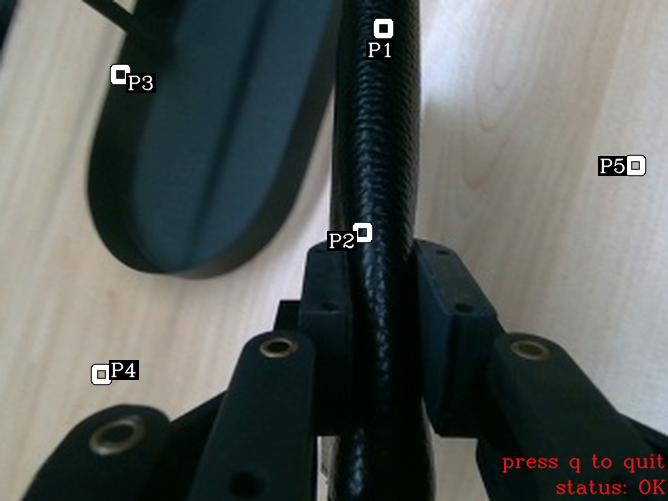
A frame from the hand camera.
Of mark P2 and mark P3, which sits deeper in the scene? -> mark P3
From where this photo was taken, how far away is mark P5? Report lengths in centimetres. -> around 19.6 cm
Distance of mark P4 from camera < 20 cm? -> no
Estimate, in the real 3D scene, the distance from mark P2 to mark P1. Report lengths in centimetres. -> around 5.9 cm
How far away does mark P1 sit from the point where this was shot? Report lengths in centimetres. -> around 12.2 cm
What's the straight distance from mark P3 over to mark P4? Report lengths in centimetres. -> around 20.6 cm
